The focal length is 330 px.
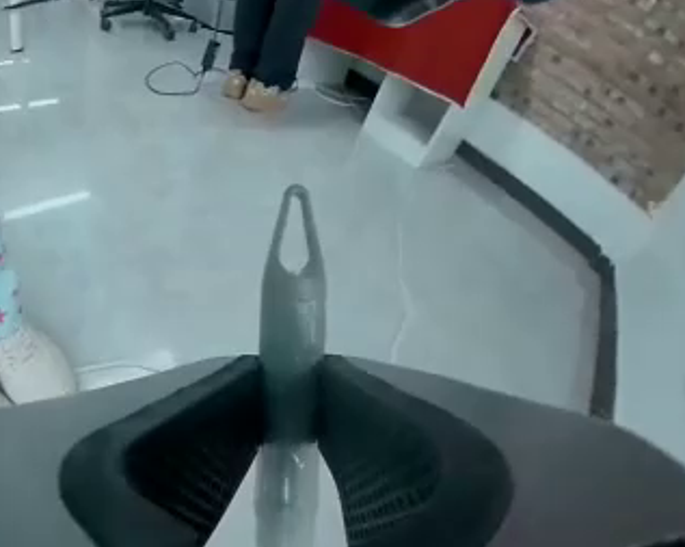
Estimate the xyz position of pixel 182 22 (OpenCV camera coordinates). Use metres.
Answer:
(-1.100, -1.719, 1.662)

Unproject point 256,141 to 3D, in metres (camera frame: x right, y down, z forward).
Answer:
(-0.285, -0.434, 0.997)

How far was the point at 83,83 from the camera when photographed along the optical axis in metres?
0.837

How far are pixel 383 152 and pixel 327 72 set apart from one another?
77.5 cm

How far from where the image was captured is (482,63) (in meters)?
0.910

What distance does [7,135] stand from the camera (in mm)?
562

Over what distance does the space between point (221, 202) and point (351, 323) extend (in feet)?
1.384

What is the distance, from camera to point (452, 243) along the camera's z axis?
3.450 ft

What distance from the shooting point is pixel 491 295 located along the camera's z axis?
0.955 metres

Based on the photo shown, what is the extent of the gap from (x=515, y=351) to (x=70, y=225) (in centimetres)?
108.9

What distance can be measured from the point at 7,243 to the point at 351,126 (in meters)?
1.329

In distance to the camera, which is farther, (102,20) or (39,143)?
(102,20)

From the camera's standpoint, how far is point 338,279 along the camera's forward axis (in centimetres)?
75.4

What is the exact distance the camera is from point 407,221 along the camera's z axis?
1.033 metres

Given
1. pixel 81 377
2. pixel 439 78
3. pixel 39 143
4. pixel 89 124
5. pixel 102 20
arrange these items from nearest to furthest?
pixel 81 377
pixel 39 143
pixel 89 124
pixel 439 78
pixel 102 20

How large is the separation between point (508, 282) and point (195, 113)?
1.210m

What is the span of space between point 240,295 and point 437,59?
3.398 feet

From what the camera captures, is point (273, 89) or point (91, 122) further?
point (273, 89)

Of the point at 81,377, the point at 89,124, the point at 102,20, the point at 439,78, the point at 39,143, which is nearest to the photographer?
the point at 81,377

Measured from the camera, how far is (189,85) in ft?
3.600

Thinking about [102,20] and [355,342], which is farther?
[102,20]

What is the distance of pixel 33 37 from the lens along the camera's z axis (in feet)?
2.948

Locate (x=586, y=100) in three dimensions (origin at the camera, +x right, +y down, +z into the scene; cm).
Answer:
(116.4, -71.7, 121.7)
